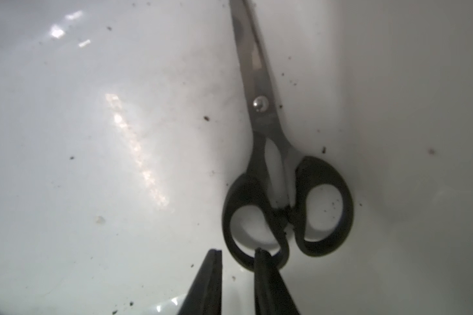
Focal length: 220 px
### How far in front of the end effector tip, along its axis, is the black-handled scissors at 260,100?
Approx. 17 millimetres

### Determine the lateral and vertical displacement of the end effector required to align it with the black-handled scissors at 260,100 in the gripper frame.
Right: 7 millimetres, up: 64 millimetres

